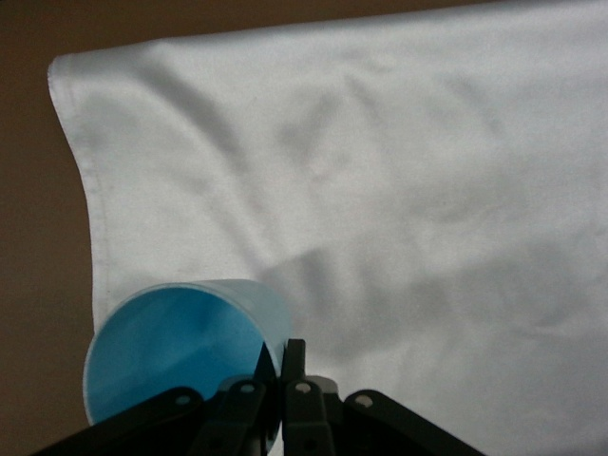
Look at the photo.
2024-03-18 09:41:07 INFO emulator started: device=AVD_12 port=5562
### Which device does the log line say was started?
The log line says the device was AVD_12.

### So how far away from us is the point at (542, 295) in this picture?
24.6 centimeters

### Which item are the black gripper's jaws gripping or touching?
The rim of a blue cup

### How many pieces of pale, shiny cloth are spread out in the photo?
There is one piece of cloth.

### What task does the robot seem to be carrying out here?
It seems to be picking up or putting down a cup on a cloth.

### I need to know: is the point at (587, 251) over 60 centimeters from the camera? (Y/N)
N

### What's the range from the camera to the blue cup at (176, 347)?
18.5 centimeters

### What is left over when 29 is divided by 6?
A remainder of 5

